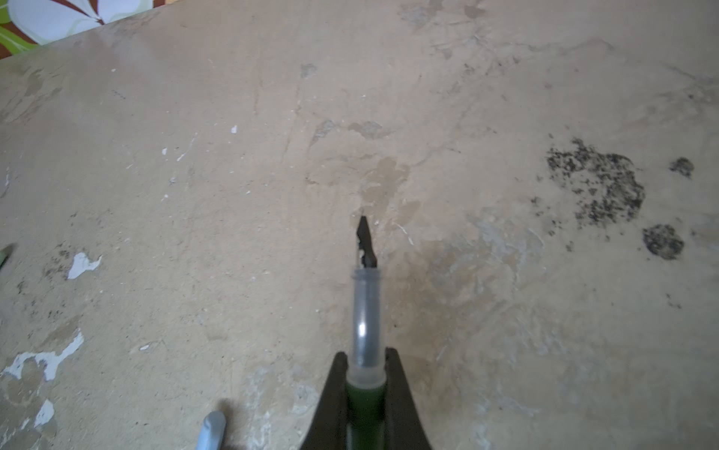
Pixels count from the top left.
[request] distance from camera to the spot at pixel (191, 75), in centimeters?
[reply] 26.8 centimeters.
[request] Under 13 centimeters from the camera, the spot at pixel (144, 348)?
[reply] No
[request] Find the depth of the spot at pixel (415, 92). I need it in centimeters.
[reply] Roughly 20.5 centimeters from the viewpoint.
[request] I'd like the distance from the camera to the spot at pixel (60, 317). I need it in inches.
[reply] Approximately 7.7 inches.
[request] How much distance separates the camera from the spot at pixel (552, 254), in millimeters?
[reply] 147 millimeters.
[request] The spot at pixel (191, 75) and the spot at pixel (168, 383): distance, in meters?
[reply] About 0.270 meters.
